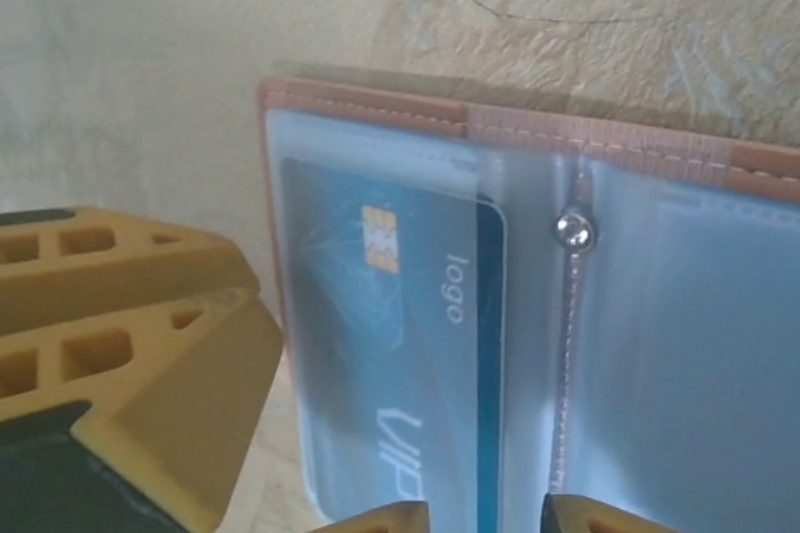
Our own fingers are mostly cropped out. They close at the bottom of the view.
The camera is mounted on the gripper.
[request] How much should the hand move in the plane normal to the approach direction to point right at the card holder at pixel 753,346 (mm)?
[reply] 34 right and 27 up
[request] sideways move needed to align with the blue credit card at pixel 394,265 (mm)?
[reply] 17 left
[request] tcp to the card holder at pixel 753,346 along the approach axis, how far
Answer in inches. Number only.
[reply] 0.2
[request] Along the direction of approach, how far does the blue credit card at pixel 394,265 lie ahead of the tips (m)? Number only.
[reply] 0.037
